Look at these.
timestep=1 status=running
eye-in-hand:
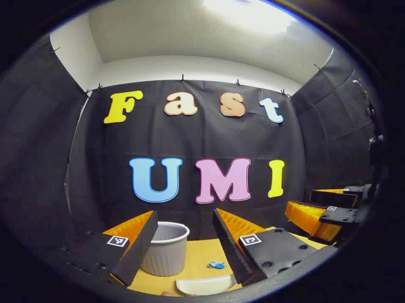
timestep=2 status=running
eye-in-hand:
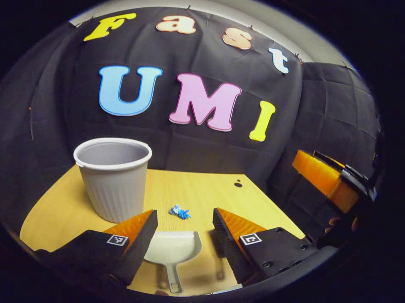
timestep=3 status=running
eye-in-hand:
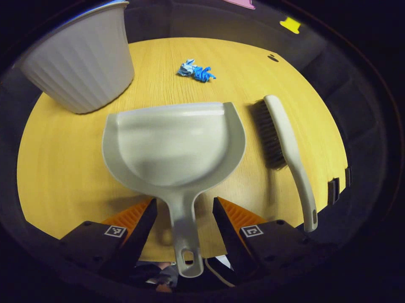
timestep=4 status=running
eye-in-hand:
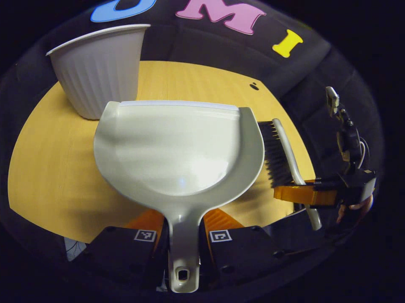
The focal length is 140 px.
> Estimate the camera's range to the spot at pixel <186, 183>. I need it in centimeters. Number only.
14.1
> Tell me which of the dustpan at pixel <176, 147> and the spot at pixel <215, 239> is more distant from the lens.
dustpan at pixel <176, 147>
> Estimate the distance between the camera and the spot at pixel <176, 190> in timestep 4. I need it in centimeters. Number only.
13.6
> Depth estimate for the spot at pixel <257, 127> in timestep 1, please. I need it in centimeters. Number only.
83.3
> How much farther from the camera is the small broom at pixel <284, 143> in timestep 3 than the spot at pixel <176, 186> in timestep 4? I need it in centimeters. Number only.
2.9
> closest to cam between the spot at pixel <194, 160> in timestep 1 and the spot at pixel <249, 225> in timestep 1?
spot at pixel <249, 225> in timestep 1
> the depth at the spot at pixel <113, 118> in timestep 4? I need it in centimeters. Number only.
13.1
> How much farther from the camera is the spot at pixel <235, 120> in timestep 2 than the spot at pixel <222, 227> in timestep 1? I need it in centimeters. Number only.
53.5
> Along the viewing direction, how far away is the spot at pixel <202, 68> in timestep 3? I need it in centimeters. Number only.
25.0
